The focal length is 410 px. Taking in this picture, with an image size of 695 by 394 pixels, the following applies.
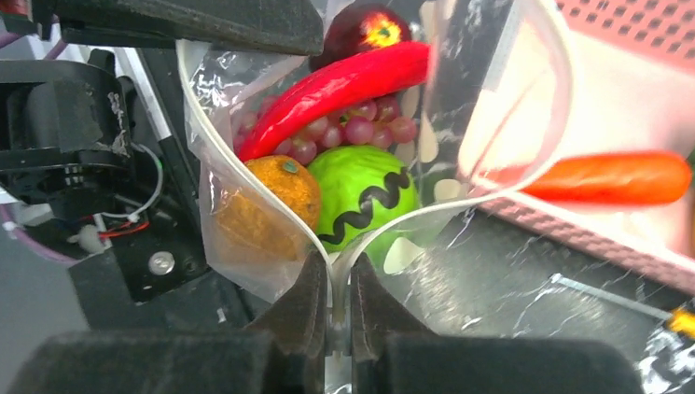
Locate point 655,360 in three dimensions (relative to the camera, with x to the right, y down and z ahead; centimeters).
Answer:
(24.8, 13.2, 31.9)

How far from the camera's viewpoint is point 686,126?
35.6 centimetres

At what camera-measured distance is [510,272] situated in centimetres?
33.5

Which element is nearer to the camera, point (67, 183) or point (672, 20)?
point (67, 183)

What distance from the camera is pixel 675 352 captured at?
12.60 inches

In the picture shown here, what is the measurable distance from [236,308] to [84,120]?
0.181 metres

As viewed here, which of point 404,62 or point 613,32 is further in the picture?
point 613,32

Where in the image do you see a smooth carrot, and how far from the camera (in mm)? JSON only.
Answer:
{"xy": [617, 178], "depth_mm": 310}

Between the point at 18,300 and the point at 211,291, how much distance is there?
0.164 m

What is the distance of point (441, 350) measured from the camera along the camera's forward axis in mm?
32

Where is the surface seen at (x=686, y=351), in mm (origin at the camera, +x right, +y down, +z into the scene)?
(273, 125, 320)

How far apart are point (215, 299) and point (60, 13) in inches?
10.91

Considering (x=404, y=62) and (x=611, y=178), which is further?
(x=611, y=178)

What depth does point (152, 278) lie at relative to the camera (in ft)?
1.097

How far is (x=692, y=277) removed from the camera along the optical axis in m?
0.273

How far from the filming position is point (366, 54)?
202 mm

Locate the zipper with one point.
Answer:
(203, 121)

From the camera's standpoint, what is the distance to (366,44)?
0.236 meters
